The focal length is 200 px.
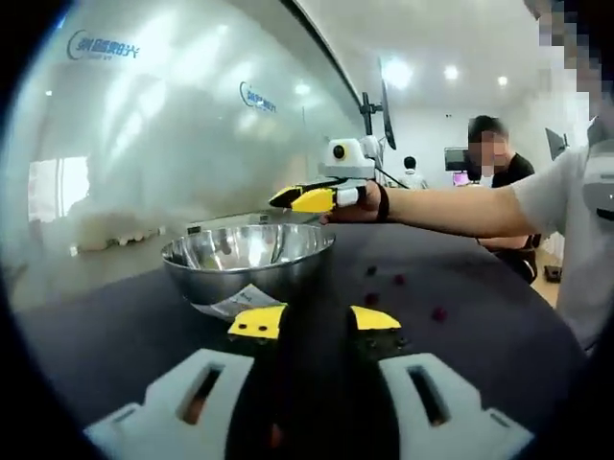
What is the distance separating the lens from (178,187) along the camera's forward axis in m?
0.448

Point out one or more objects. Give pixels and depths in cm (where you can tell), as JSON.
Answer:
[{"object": "steel bowl", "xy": [247, 251], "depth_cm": 27.9}, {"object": "dark table", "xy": [480, 335]}]

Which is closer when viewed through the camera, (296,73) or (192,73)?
(192,73)

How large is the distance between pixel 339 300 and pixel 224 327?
147mm

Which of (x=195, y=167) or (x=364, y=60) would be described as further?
(x=364, y=60)

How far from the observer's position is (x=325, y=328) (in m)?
0.191

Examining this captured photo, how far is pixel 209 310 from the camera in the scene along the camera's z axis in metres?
0.148

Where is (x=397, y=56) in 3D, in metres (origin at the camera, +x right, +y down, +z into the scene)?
(1.075, -2.096, 1.762)

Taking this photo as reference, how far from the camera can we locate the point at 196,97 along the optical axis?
44.2 cm

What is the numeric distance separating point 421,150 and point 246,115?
3.718m

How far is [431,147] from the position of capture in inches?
128.80

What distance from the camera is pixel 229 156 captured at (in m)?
0.616

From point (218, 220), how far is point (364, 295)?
0.514m

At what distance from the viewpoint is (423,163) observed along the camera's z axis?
3396mm

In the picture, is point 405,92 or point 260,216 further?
point 405,92

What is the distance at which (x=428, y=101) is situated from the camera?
287.6 centimetres

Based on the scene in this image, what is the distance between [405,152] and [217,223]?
384.1 centimetres

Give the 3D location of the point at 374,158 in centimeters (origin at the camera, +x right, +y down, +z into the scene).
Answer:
(10.5, -10.7, 32.5)
